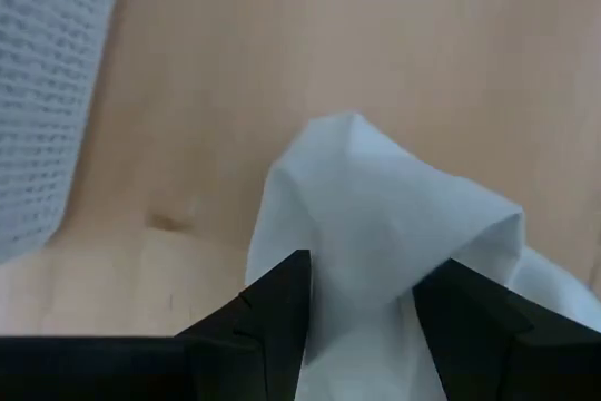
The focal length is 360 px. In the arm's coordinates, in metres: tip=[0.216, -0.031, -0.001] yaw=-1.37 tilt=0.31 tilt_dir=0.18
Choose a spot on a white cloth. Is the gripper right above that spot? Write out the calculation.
White cloth: at (384, 216)
Spot straight below the gripper: (362, 267)
Gap right in the picture ≈ 0.004 m
Gap up in the picture ≈ 0.016 m
Picture right, in the arm's axes = (cos(yaw), sin(yaw)) = (cos(-1.37), sin(-1.37)) = (0.199, -0.980)
Picture up, in the arm's axes = (-sin(yaw), cos(yaw)) = (0.980, 0.199)
Move = gap right × picture right + gap up × picture up = 0.004 × (0.199, -0.980) + 0.016 × (0.980, 0.199) = (0.016, -0.001) m
Target = tip + move = (0.216, -0.031) + (0.016, -0.001) = (0.232, -0.032) m
Distance to move = √(0.016² + (-0.001)²) = 0.016 m
Lined up (within 0.02 m)? 0.016 < 0.02, so yes
